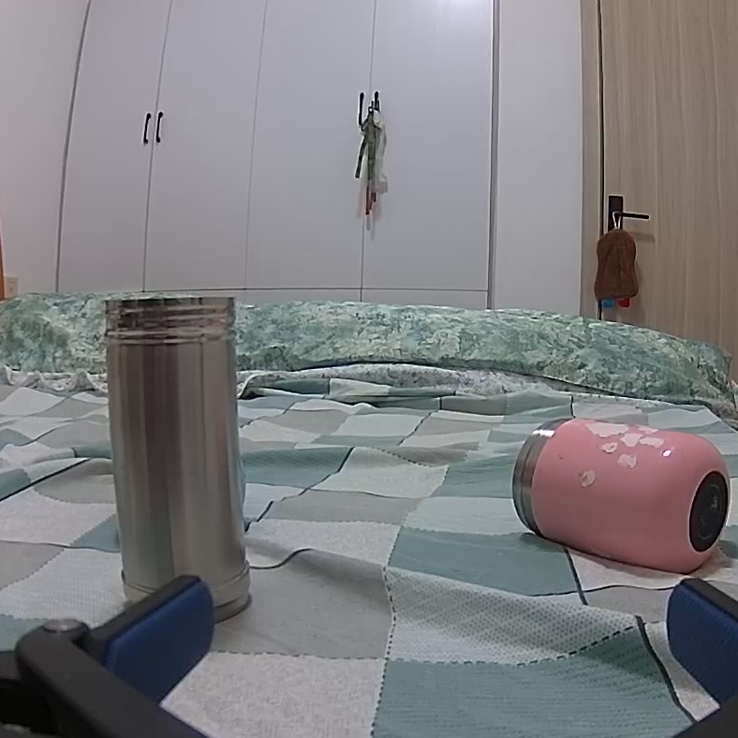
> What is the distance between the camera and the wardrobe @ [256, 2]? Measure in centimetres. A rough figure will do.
215 cm
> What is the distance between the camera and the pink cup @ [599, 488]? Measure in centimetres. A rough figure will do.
36 cm
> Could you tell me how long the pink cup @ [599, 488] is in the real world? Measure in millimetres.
124 mm
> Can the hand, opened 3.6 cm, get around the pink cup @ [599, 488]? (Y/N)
N
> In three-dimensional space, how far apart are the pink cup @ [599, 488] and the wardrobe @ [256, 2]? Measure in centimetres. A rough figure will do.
250 cm
